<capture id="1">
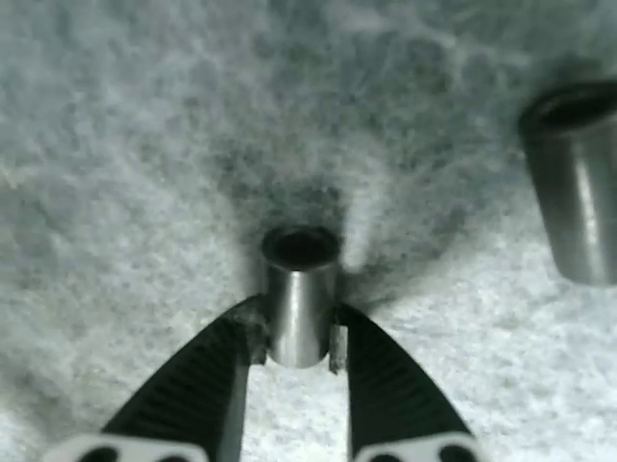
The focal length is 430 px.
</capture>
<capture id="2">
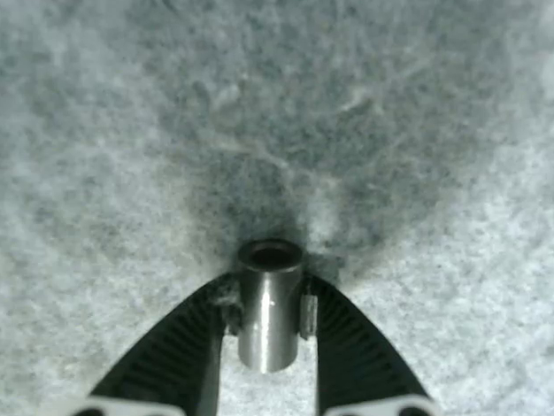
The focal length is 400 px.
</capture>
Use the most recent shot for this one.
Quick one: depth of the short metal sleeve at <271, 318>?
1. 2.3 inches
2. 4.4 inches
2
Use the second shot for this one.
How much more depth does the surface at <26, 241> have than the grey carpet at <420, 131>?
0.9 inches
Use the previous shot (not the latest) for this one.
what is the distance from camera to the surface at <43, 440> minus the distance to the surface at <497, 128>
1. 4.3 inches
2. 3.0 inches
1
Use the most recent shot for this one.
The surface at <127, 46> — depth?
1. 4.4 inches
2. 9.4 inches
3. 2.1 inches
1
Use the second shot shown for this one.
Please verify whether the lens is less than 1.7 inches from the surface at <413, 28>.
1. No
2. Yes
1
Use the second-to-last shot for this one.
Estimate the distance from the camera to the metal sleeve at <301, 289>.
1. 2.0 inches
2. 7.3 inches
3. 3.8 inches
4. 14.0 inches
3
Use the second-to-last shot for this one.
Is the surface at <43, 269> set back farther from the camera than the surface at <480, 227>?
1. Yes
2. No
1
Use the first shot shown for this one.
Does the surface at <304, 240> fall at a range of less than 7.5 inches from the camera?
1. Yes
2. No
1
